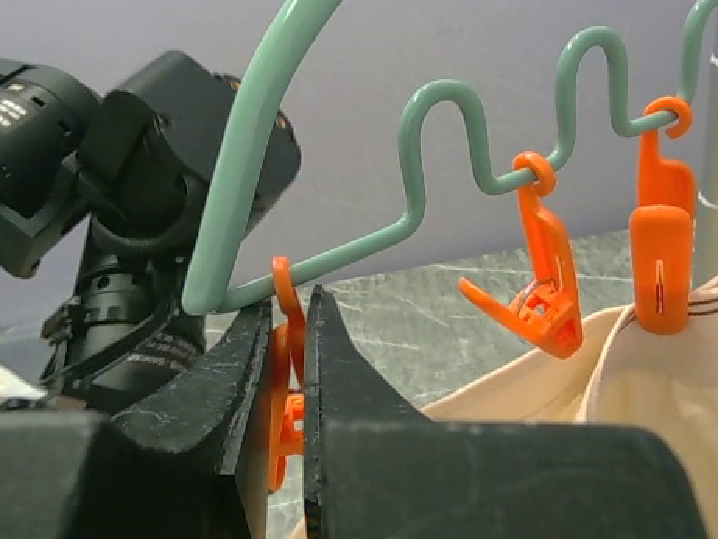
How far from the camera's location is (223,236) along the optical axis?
118 millimetres

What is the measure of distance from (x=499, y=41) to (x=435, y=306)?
27.5 centimetres

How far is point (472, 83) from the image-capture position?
0.611 m

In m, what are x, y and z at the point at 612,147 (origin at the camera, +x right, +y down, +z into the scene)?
(0.263, -0.127, 0.646)

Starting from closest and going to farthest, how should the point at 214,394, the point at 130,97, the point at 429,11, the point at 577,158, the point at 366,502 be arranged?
1. the point at 366,502
2. the point at 214,394
3. the point at 130,97
4. the point at 429,11
5. the point at 577,158

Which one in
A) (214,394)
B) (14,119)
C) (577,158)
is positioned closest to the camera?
(214,394)

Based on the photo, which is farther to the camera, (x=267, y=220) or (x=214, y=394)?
(x=267, y=220)

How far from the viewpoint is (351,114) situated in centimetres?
63.6

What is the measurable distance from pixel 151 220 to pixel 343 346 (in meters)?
0.142

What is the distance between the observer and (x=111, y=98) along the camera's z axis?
201 millimetres

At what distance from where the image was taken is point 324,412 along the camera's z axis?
3.13 inches

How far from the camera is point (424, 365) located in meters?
0.602

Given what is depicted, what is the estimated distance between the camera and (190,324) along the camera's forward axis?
241mm

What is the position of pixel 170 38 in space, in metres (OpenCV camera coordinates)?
(-0.188, -0.231, 0.587)

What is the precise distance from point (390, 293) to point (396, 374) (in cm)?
12.2

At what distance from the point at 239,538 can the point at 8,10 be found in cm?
67.4

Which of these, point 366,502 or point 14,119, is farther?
point 14,119

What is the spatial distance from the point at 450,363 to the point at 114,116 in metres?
0.450

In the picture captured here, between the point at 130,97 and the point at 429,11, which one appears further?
the point at 429,11

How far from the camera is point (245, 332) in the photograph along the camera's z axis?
0.113 metres

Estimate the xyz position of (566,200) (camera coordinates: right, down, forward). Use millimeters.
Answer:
(226, -77, 684)

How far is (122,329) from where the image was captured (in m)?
0.225

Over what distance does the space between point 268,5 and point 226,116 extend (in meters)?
0.409
